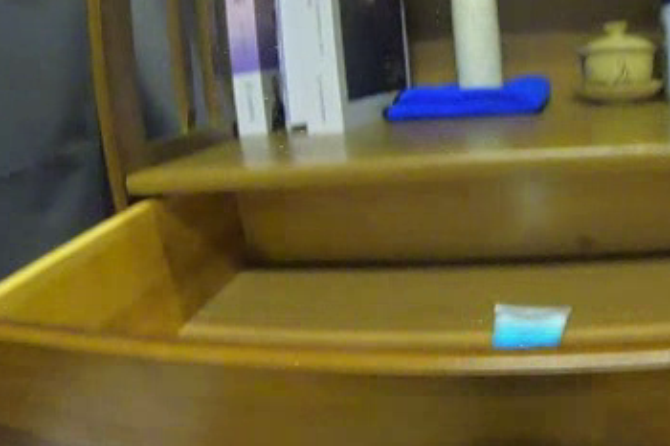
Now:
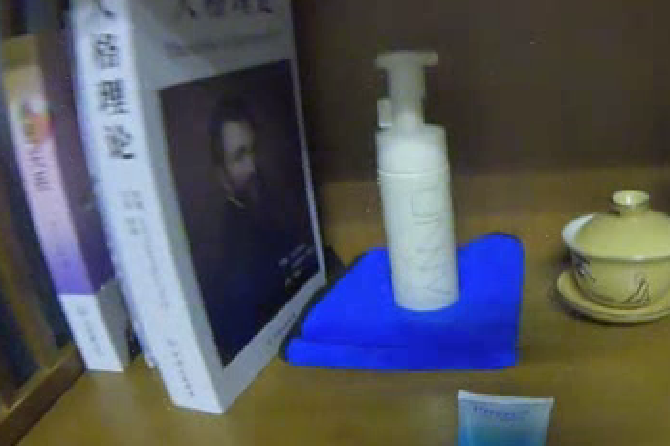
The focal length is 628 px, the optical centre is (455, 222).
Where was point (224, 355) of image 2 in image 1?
[351, 99]
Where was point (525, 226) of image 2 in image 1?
[549, 69]
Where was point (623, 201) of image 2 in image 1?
[610, 28]
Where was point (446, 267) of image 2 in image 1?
[495, 62]
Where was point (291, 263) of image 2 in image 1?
[391, 70]
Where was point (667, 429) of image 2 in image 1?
[635, 119]
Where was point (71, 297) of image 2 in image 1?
[242, 76]
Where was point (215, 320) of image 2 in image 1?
[349, 76]
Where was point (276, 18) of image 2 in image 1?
out of view
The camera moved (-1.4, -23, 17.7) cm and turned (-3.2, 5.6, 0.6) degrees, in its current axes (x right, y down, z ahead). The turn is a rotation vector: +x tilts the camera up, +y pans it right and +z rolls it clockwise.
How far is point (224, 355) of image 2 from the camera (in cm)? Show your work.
Same point in image 1: (351, 99)
Lens distortion: too large to triangulate
Depth by eye ≈ 31.2 cm
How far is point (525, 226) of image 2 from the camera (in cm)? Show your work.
Same point in image 1: (549, 69)
Lens distortion: too large to triangulate
Depth by eye ≈ 48.0 cm
